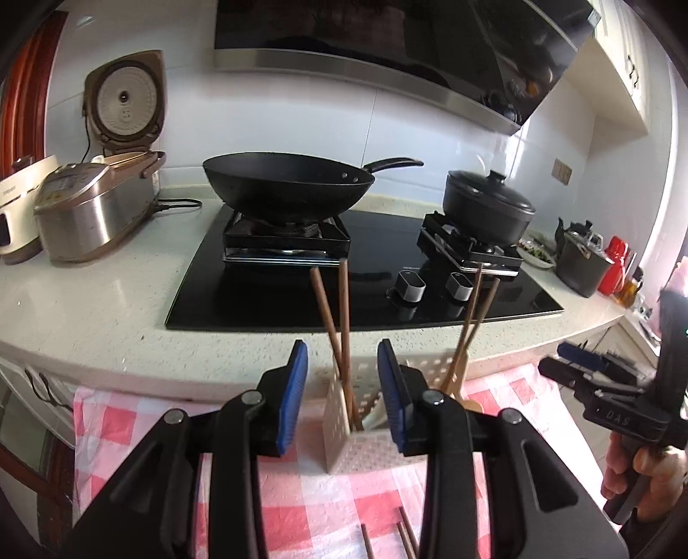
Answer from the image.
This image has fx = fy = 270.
Of the two, the white perforated utensil holder @ [370, 443] and the lidded pot @ [486, 207], the one nearest the camera is the white perforated utensil holder.
Measured from the camera, the wok @ [288, 185] is 12.5 in away.
The segment joining the lidded pot @ [486, 207] and the wok @ [288, 185] has a length of 15.7 in.
